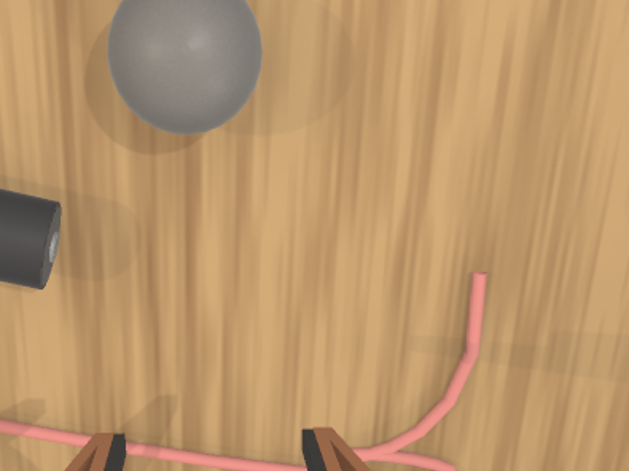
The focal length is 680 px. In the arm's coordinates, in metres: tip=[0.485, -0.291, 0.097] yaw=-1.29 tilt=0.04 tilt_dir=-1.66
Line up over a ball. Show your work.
Ball: pixel (183, 50)
Going straight down, the gripper lands at: (200, 311)
Gap right in the picture ≈ -0.003 m
Gap up in the picture ≈ 0.076 m
Picture right, in the arm's axes = (cos(yaw), sin(yaw)) = (cos(-1.29), sin(-1.29)) = (0.277, -0.961)
Picture up, in the arm's axes = (-sin(yaw), cos(yaw)) = (0.961, 0.277)
Move = gap right * picture right + gap up * picture up = -0.003 * (0.277, -0.961) + 0.076 * (0.961, 0.277) = (0.072, 0.024) m
Goal = tip + move = (0.485, -0.291) + (0.072, 0.024) = (0.557, -0.267) m
Distance to move = sqrt(0.072^2 + 0.024^2) = 0.076 m
Lined up before moving (within 0.02 m)? 0.076 >= 0.02, so no
